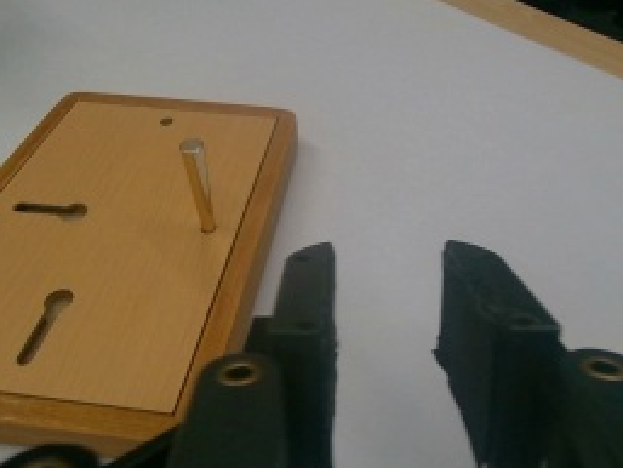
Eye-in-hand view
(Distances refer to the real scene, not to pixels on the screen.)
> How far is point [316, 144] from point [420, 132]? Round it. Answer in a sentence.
The actual distance between point [316, 144] and point [420, 132] is close to 0.06 m.
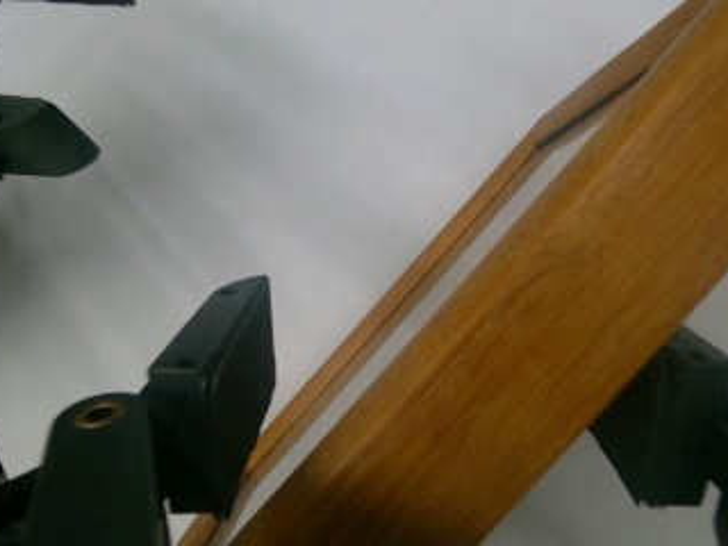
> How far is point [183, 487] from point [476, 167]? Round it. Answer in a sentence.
The actual distance between point [183, 487] and point [476, 167] is close to 0.15 m.
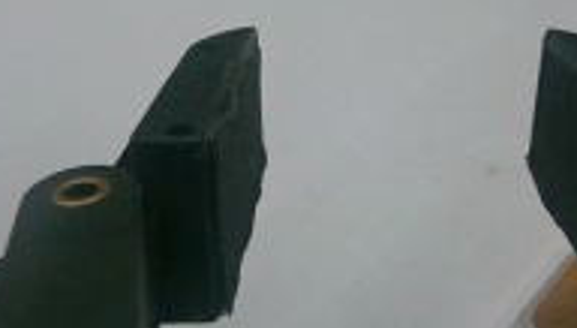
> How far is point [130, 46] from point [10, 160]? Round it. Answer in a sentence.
The actual distance between point [130, 46] and point [10, 160] is close to 0.07 m.
